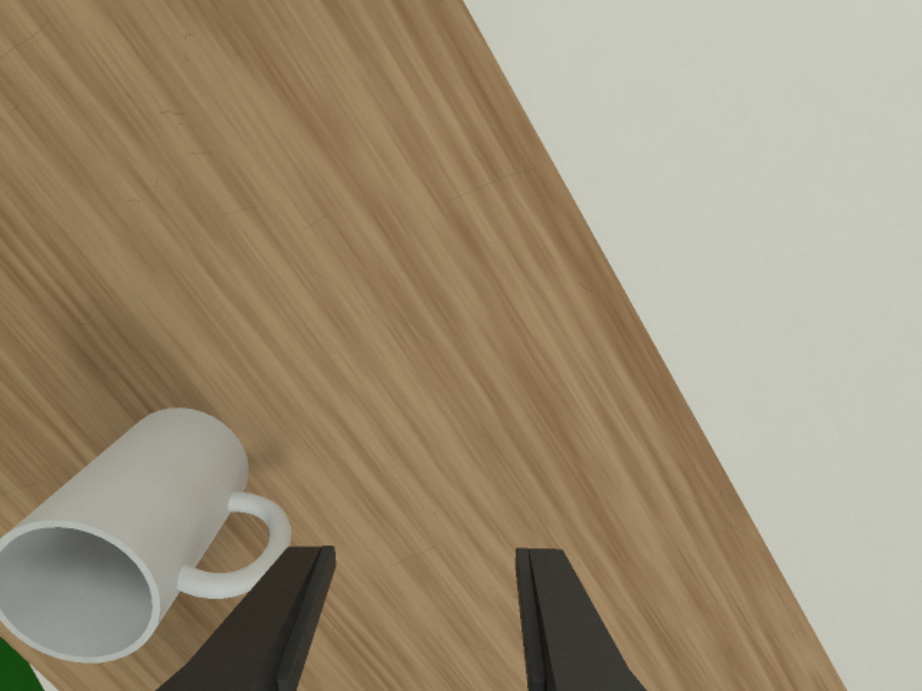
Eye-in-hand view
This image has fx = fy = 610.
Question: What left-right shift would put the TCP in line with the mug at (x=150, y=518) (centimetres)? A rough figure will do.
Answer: left 12

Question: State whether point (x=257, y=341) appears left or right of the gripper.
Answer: left

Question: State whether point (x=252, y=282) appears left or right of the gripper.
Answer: left

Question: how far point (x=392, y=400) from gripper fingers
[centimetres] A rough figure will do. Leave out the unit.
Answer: 20

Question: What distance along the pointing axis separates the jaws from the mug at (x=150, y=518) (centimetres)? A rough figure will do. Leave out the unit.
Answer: 11

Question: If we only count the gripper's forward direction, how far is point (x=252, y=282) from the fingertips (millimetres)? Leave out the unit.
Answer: 191

